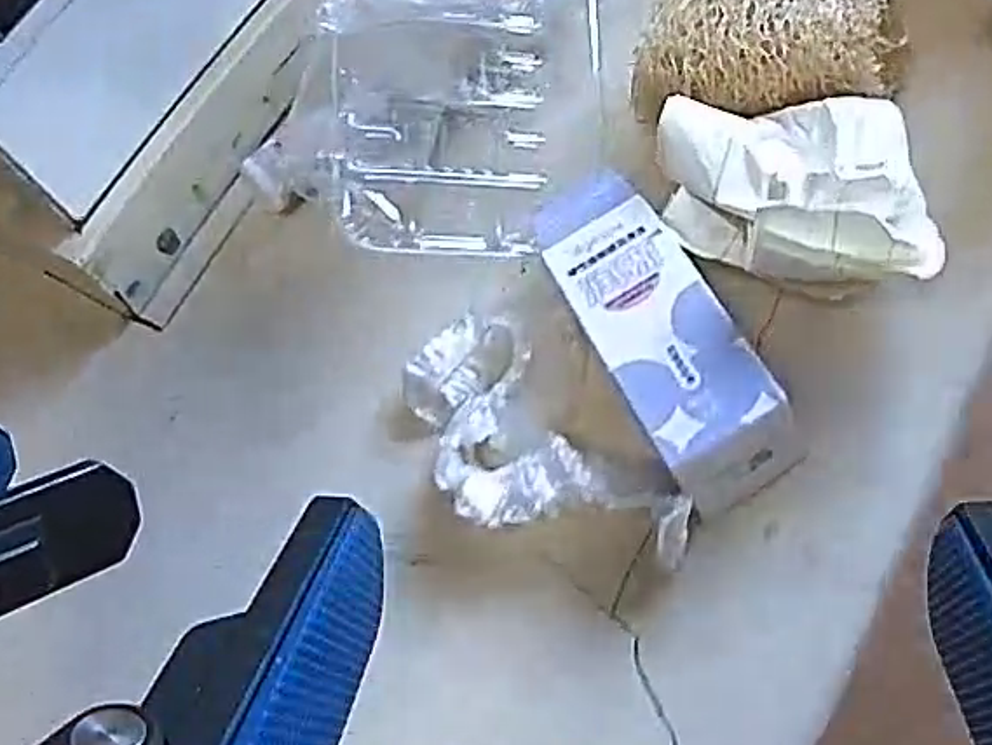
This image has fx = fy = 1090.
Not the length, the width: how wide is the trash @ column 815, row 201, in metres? 0.075 m
